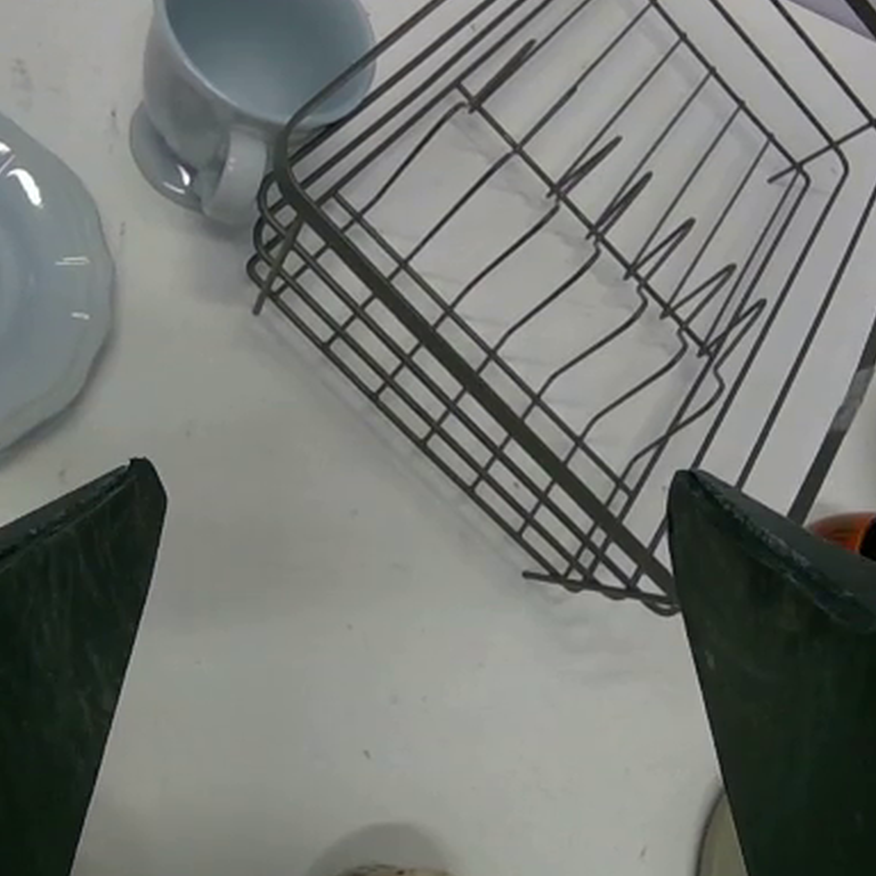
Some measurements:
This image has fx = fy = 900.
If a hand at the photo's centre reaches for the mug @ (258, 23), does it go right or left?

left

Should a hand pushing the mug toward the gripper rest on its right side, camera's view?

no

